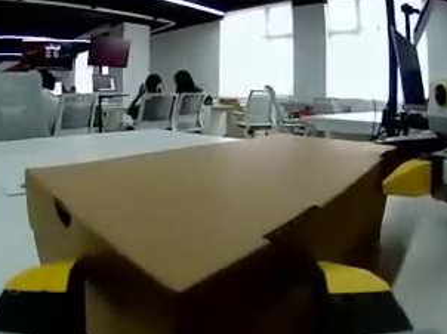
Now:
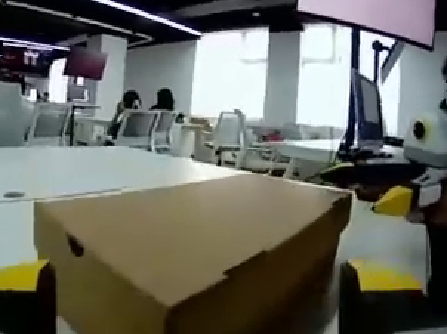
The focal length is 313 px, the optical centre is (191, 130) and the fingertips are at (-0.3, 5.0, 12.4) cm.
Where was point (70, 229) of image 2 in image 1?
[58, 194]
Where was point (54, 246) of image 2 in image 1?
[46, 221]
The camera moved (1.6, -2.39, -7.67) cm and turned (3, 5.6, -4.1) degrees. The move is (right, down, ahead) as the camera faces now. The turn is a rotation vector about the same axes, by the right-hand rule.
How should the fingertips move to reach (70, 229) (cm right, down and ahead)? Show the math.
Same point in image 1: (58, 194)
Lens distortion: too large to triangulate
Depth ≈ 18.0 cm
Right of the camera ≈ -7.7 cm
Down from the camera ≈ 6.3 cm
From the fingertips = (right, down, depth) - fingertips = (-7.7, 6.3, 18.0) - (-0.3, 5.0, 12.4) = (-7.4, 1.3, 5.6) cm
Between the fingers? no
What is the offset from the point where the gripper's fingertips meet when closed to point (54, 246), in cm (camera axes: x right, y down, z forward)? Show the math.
Same point in image 1: (46, 221)
Lens distortion: too large to triangulate
Depth ≈ 19.5 cm
Right of the camera ≈ -9.8 cm
Down from the camera ≈ 8.2 cm
From the fingertips = (right, down, depth) - fingertips = (-9.8, 8.2, 19.5) - (-0.3, 5.0, 12.4) = (-9.5, 3.2, 7.1) cm
Between the fingers? no
